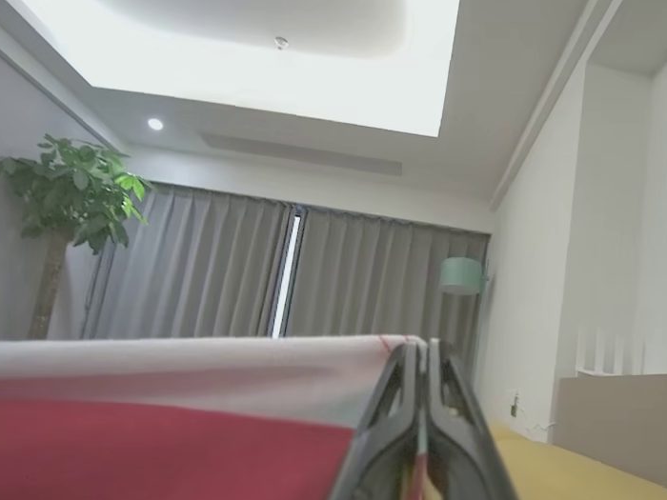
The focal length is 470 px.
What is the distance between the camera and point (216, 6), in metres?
It's 2.524 metres away.
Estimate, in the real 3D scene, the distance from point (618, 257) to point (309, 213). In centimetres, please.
About 267.7 centimetres, straight-line.
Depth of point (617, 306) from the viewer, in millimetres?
Looks like 1559 millimetres.
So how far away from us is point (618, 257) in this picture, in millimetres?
That's 1616 millimetres.
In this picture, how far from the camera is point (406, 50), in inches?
Point (406, 50) sits about 96.8 inches away.
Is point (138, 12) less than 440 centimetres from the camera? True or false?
true
